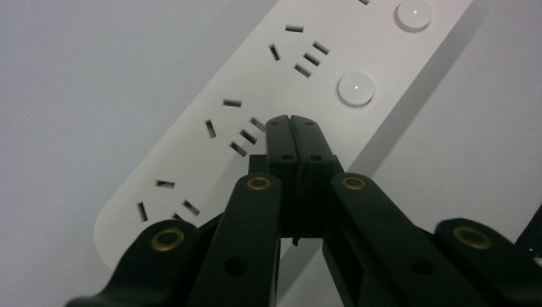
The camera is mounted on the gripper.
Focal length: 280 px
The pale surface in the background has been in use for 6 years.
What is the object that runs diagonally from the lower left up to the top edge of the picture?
It is a white power strip with several sockets and round buttons.

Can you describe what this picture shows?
A black robot gripper is positioned over a white power strip lying on a plain pale surface.

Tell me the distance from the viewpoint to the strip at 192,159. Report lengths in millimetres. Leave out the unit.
112

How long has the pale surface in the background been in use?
It has been in use for 6 years.

